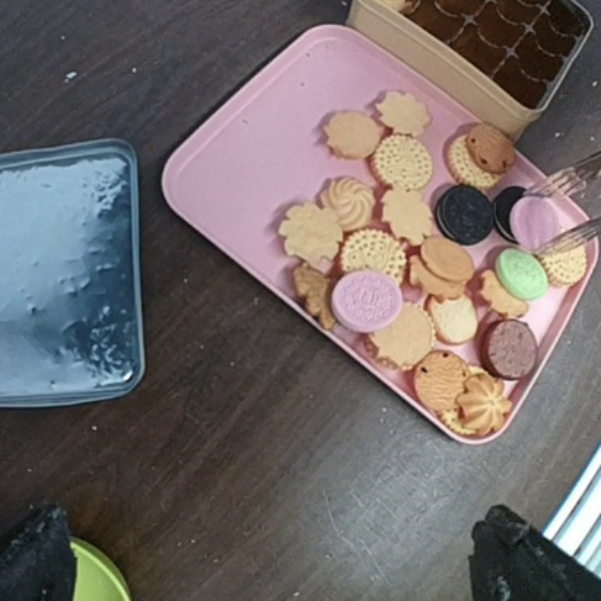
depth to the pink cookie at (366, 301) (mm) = 305
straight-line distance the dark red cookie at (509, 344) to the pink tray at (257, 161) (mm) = 224
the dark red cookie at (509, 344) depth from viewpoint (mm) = 315
